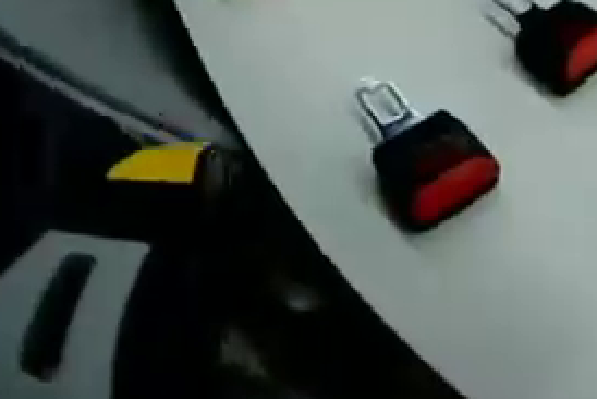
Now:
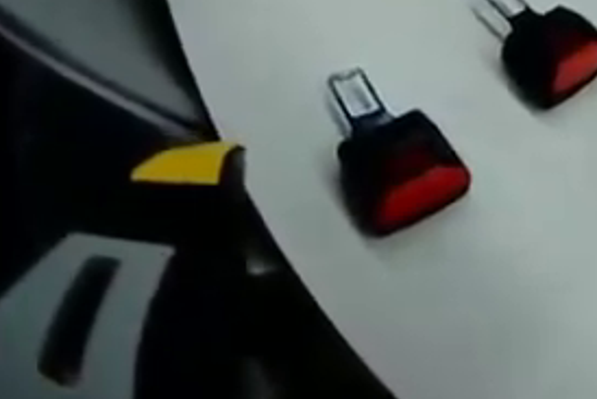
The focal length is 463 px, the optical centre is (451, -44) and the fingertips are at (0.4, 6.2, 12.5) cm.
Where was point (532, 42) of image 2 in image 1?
[542, 36]
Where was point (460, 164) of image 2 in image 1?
[490, 157]
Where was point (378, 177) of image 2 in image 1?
[410, 177]
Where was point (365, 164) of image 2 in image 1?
[396, 166]
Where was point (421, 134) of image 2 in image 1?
[449, 132]
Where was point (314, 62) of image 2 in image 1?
[340, 79]
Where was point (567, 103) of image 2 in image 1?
[582, 89]
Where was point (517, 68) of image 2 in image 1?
[530, 62]
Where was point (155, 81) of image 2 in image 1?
[192, 116]
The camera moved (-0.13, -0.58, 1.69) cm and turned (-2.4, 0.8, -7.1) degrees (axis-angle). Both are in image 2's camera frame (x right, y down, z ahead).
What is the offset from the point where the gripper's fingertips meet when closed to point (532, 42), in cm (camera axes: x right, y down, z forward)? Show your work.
In image 1: (542, 36)
Lens distortion: small
Corrected for the turn = (542, 36) rotated by (2.4, -0.8, 7.1) degrees = (525, 26)
Parallax in y = 26 − 42 = -16 px
Pixels from centre = 26 − (-44) = 70 px
Depth = (focal length × move down − pixels from centre × move ahead) ÷ parallax = (463 × (-0.58) − 70 × 1.69) ÷ (-16) = (-268.54 − 118.3) ÷ (-16) = -386.84 ÷ (-16) = 24.2 cm
Right of the camera = (x − centre x) × depth ÷ focal length = (532 − 451) × 24.2 ÷ 463 = 4.2 cm
Down from the camera = (y − centre y) × depth ÷ focal length = (42 − (-44)) × 24.2 ÷ 463 = 4.5 cm
From the fingertips = (right, down, depth) − fingertips = (4.2, 4.5, 24.2) − (0.4, 6.2, 12.5) = (3.8, -1.7, 11.7) cm
Would the fingertips close on that exact spot? no
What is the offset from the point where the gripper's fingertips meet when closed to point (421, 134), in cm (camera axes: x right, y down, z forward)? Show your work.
In image 1: (449, 132)
Lens distortion: small
Corrected for the turn = (449, 132) rotated by (2.4, -0.8, 7.1) degrees = (422, 108)
Parallax in y = 108 − 134 = -26 px
Pixels from centre = 108 − (-44) = 152 px
Depth = (focal length × move down − pixels from centre × move ahead) ÷ parallax = (463 × (-0.58) − 152 × 1.69) ÷ (-26) = (-268.54 − 256.88) ÷ (-26) = -525.42 ÷ (-26) = 20.2 cm
Right of the camera ≈ -1.4 cm
Down from the camera ≈ 8.2 cm
From the fingertips = (right, down, depth) − fingertips = (-1.4, 8.2, 20.2) − (0.4, 6.2, 12.5) = (-1.8, 2.0, 7.7) cm
Would the fingertips close on that exact spot? no
